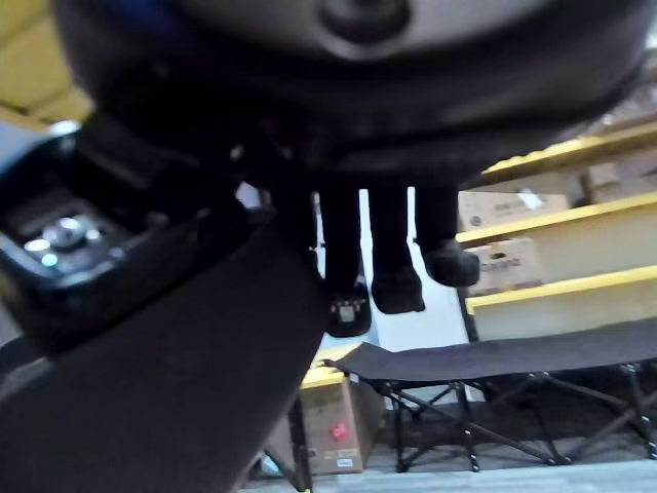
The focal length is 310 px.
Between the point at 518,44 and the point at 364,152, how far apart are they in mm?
28

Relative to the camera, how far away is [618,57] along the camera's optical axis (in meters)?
0.047

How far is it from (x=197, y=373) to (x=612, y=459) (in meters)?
1.719

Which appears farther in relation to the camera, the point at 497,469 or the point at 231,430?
the point at 497,469

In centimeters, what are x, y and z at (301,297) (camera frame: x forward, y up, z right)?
(8.2, -1.2, -0.9)

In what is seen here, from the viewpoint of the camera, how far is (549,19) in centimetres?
4.3

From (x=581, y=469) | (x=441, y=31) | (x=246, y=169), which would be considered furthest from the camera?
(x=581, y=469)

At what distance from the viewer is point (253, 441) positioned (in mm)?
69

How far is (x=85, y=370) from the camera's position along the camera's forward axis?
5.1 centimetres

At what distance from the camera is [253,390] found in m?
0.070

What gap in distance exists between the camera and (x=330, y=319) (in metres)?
0.107

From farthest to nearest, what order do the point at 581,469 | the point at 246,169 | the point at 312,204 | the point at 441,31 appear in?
the point at 581,469 → the point at 312,204 → the point at 246,169 → the point at 441,31

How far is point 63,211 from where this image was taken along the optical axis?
54mm

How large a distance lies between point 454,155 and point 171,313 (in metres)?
0.063

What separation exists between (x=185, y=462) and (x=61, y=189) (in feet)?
0.182

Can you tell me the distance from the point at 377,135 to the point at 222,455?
2.79 inches

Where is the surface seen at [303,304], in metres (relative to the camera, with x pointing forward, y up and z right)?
(0.083, -0.014, -0.008)

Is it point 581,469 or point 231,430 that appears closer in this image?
point 231,430

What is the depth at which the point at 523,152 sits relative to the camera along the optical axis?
0.062 m

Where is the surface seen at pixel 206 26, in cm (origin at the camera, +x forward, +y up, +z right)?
(4.3, 3.1, -1.8)

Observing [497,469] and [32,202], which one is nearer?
[32,202]

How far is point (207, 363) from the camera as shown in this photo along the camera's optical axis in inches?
2.49
